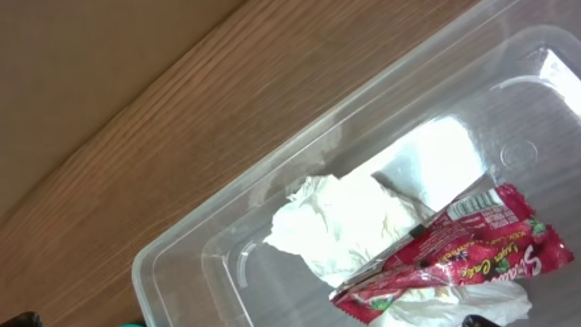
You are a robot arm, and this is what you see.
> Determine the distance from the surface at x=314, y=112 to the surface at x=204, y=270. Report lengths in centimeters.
16.4 cm
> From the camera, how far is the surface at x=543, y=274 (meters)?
0.283 m
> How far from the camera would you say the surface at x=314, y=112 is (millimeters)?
362 mm
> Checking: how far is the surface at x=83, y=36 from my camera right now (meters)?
0.335 m
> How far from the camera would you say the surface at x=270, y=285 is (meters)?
0.357 m
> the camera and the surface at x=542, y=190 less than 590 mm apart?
yep
